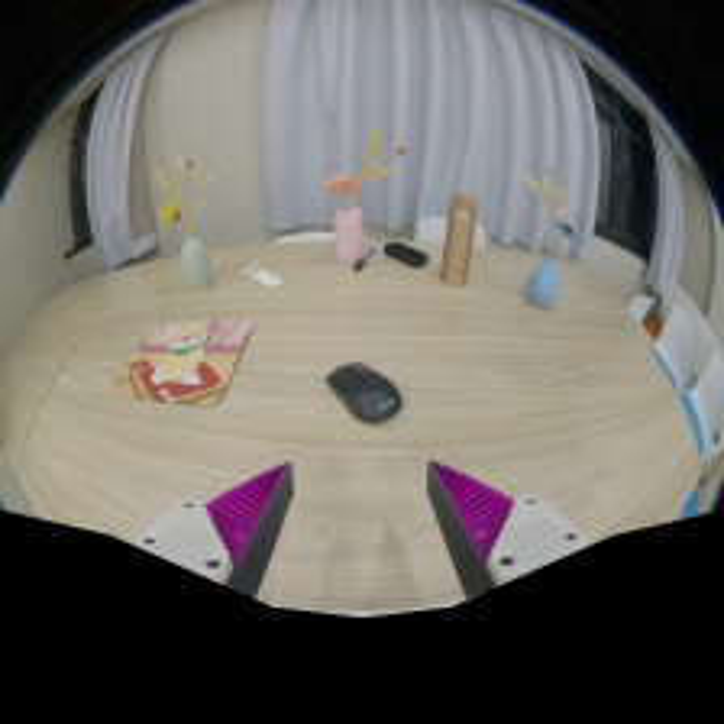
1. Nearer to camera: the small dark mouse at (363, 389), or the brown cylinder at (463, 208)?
small dark mouse
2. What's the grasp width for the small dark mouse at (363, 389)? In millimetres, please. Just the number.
51
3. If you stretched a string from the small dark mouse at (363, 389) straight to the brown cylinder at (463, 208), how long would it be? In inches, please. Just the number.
17.2
